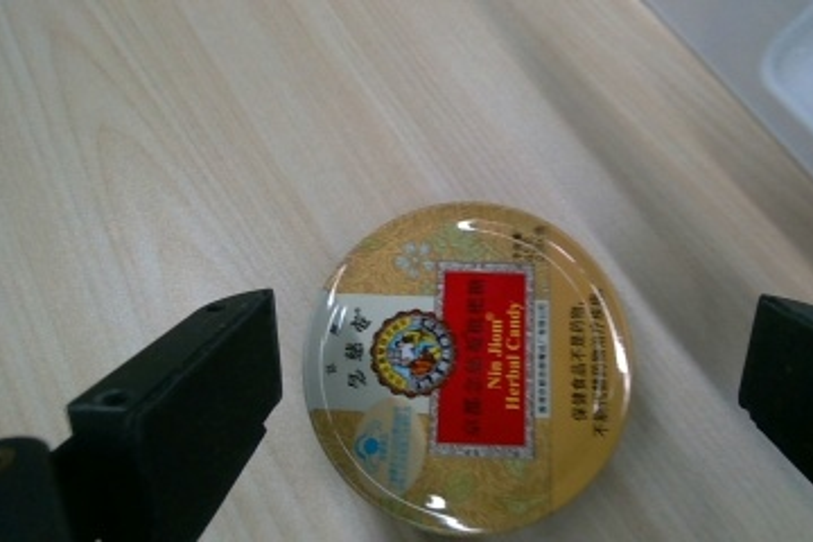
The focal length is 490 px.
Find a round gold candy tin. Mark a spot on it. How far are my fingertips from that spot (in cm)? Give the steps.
Where the fingertips would meet: at (498, 299), depth ≈ 11.2 cm
Round gold candy tin: at (468, 364), depth ≈ 10.3 cm
Forward = object depth - fingertip depth = 10.3 - 11.2 = -0.9 cm
Right of the fingertips ≈ -0.7 cm
Down from the fingertips ≈ 1.3 cm
Straight-line distance = √(forward² + right² + down²) = √((-0.9)² + (-0.7)² + 1.3²) = 1.7 cm
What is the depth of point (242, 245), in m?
0.136
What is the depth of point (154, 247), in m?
0.137
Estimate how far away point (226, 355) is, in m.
0.070
